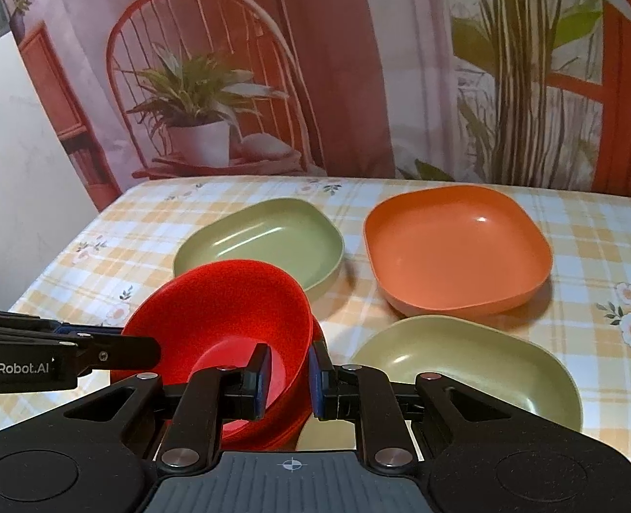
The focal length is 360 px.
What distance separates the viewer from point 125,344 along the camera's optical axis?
0.16 m

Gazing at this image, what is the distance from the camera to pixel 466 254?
0.29m

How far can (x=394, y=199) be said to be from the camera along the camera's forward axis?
325 millimetres

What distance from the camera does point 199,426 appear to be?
0.06m

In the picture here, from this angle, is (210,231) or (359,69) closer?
(210,231)

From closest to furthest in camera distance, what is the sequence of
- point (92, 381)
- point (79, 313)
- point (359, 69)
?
point (92, 381) < point (79, 313) < point (359, 69)

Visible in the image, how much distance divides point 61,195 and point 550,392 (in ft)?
3.96

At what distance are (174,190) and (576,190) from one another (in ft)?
1.87

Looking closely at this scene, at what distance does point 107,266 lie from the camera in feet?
1.31

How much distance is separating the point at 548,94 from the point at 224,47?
0.43 meters

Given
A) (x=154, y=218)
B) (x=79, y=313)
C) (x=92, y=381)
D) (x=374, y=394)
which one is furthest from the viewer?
(x=154, y=218)

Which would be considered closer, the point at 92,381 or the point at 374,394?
the point at 374,394

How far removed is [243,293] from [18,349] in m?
0.12

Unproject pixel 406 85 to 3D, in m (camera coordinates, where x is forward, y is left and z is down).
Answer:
(0.407, -0.115, -0.212)

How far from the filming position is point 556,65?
0.982 ft

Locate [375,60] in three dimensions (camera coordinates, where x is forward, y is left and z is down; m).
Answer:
(0.399, -0.077, -0.242)

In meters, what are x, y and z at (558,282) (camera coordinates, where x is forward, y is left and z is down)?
(0.249, -0.200, 0.019)

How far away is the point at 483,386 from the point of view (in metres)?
0.20

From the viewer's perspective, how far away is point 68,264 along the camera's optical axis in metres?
0.43

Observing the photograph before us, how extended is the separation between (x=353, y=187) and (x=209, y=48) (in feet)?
0.99

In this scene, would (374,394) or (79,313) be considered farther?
(79,313)

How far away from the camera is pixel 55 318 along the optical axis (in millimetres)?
344

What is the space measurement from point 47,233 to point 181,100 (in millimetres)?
736
